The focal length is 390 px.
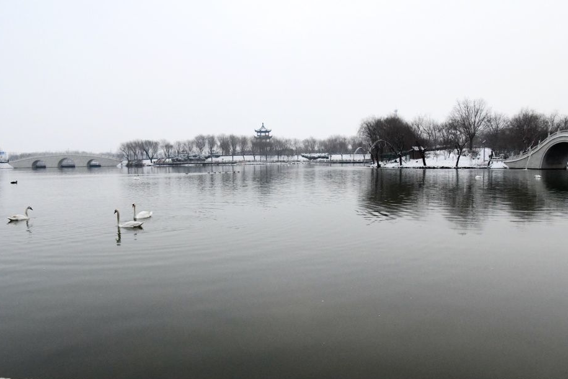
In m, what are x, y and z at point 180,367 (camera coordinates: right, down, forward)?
(-1.38, 2.38, 5.21)

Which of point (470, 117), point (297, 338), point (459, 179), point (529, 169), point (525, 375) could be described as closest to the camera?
point (525, 375)

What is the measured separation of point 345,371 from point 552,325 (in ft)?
12.4

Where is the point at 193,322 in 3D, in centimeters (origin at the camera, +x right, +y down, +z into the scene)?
(-152, 224, 656)

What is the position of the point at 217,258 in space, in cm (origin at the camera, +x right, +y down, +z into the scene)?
(-178, 186, 1045)

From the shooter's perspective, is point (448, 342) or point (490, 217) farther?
point (490, 217)

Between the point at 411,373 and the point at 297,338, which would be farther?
the point at 297,338

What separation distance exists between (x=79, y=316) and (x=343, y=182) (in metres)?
34.0

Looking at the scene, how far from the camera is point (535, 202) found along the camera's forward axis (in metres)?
21.4

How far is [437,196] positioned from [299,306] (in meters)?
20.0

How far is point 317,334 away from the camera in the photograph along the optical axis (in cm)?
610

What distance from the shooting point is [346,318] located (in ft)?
21.8

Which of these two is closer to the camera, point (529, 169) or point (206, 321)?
point (206, 321)

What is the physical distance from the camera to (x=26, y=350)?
572cm

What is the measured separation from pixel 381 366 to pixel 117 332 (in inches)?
162

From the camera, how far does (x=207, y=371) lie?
5.13 meters

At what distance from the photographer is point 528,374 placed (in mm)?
5006

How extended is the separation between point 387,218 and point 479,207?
6.34 metres

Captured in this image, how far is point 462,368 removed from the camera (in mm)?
5112

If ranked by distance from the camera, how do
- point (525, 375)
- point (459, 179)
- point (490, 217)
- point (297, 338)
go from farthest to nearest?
point (459, 179), point (490, 217), point (297, 338), point (525, 375)

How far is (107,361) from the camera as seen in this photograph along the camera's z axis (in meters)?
5.38

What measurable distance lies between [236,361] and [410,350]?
2.48 m

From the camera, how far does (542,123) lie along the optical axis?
78314 millimetres
